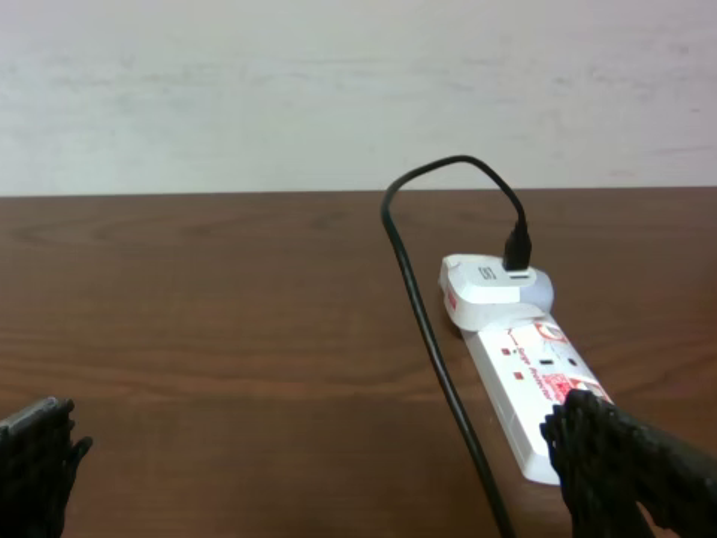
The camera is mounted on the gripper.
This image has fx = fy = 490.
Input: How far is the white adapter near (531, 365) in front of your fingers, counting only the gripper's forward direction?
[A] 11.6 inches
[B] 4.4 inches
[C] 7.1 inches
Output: C
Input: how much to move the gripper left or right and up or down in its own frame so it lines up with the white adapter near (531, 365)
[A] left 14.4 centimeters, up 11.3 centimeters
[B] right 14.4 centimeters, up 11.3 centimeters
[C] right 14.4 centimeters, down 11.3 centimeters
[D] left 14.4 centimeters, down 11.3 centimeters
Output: C
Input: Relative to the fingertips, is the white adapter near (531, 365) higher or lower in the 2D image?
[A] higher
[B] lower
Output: A
